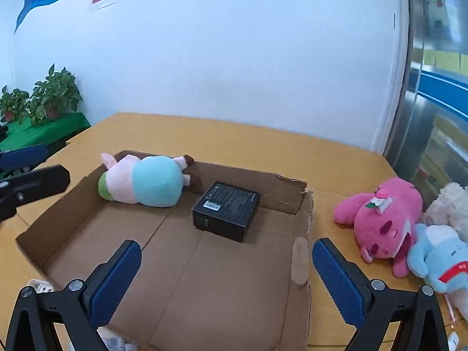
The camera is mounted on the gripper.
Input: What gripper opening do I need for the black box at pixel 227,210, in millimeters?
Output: 101mm
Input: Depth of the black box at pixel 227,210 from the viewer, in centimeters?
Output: 35.4cm
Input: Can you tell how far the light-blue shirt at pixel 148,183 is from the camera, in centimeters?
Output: 36.5cm
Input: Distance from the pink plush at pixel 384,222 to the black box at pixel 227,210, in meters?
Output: 0.284m
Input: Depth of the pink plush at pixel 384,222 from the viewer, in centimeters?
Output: 27.8cm
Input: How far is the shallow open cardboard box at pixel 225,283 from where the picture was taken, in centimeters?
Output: 28.8cm
